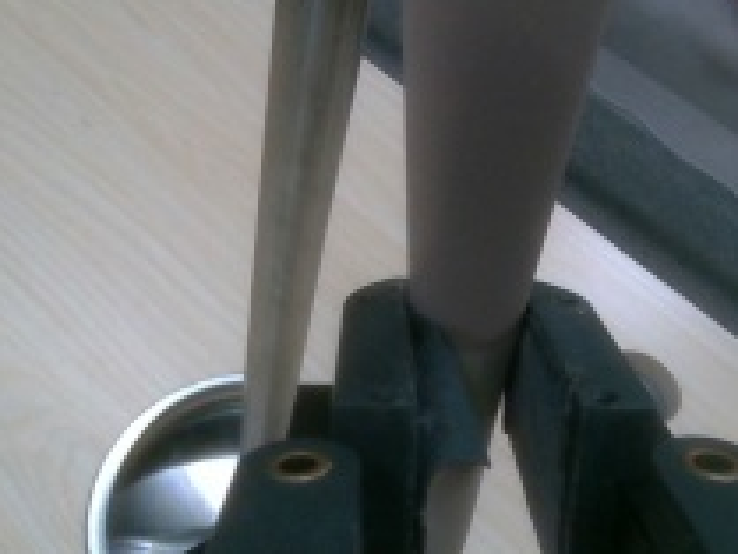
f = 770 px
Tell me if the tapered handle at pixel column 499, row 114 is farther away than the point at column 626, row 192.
no
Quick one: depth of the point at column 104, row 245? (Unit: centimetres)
~43.6 centimetres
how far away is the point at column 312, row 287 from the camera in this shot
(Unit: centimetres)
~20.9 centimetres
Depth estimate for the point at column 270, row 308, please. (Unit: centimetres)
~21.1 centimetres
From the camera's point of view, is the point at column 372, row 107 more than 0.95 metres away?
no
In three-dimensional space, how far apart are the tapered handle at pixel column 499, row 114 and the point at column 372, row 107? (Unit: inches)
~19.2 inches
